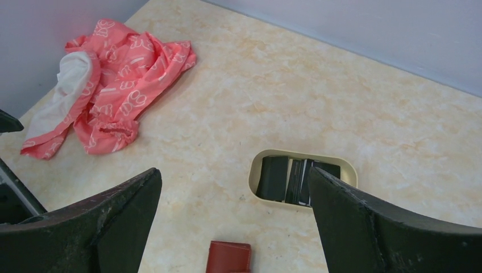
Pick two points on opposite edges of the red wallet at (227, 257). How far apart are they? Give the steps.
Real size ≈ 7.3 cm
Endpoints: (208, 256), (250, 259)
Apparent size = √((250 - 208)² + (259 - 256)²) = 42 px
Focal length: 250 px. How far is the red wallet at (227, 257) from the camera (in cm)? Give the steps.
Depth = focal length · real size / apparent size = 250 · 7.3 / 42 = 43.5 cm
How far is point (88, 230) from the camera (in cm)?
7.6
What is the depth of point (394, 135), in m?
0.488
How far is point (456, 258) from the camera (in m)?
0.052
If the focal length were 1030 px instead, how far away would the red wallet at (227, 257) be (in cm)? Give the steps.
Depth = focal length · real size / apparent size = 1030 · 7.3 / 42 = 179.0 cm
